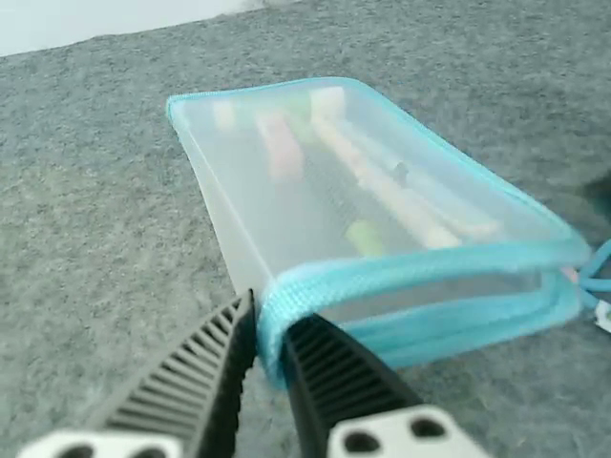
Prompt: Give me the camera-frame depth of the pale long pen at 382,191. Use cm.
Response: 19.7

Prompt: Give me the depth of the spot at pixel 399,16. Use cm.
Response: 38.0

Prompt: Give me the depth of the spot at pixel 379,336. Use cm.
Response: 13.3

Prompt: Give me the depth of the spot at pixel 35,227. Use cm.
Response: 25.6

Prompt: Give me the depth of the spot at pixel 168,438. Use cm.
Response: 7.3

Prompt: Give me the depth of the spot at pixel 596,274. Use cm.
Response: 20.2

